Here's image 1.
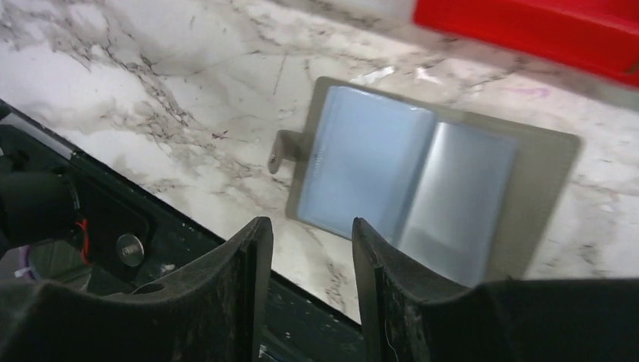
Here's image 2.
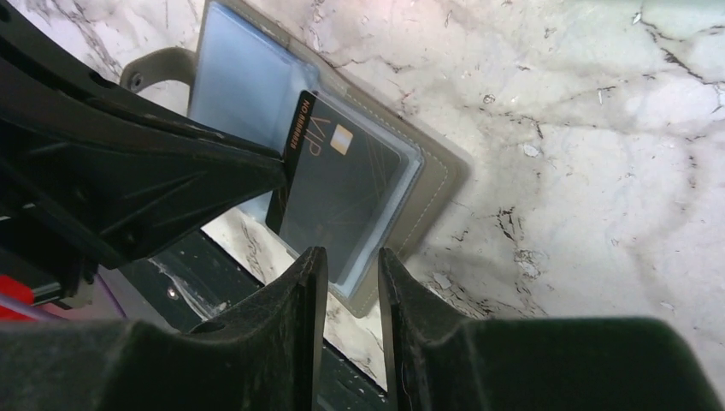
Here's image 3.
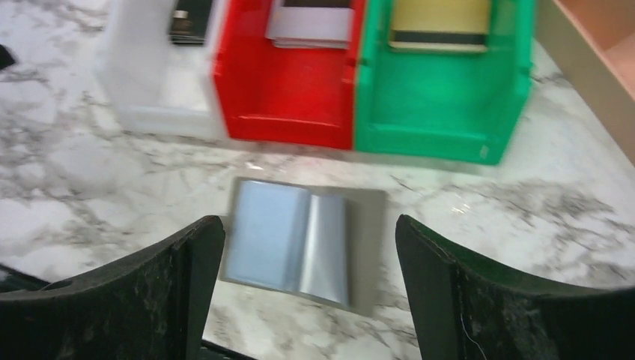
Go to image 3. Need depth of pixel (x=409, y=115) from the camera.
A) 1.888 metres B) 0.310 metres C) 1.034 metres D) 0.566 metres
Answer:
B) 0.310 metres
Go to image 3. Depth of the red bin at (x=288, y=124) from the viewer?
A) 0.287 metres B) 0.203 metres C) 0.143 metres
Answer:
A) 0.287 metres
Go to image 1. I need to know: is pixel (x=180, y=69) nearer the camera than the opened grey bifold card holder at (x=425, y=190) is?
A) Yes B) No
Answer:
B) No
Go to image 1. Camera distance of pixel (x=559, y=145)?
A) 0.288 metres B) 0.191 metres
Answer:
B) 0.191 metres
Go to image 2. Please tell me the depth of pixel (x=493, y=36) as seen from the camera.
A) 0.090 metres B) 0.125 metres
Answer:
B) 0.125 metres
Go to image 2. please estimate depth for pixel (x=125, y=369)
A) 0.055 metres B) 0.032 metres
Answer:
B) 0.032 metres
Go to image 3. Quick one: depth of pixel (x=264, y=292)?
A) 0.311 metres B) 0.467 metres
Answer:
A) 0.311 metres
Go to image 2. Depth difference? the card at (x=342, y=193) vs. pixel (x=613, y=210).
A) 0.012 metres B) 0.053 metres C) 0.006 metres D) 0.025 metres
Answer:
B) 0.053 metres
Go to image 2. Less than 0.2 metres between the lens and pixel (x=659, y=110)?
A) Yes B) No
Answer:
A) Yes
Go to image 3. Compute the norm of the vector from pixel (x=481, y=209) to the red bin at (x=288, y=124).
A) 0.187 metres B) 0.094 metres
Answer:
A) 0.187 metres
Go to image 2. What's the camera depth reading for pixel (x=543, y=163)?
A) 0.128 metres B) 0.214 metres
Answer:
A) 0.128 metres
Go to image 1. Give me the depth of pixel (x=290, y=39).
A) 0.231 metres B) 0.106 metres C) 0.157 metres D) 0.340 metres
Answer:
A) 0.231 metres
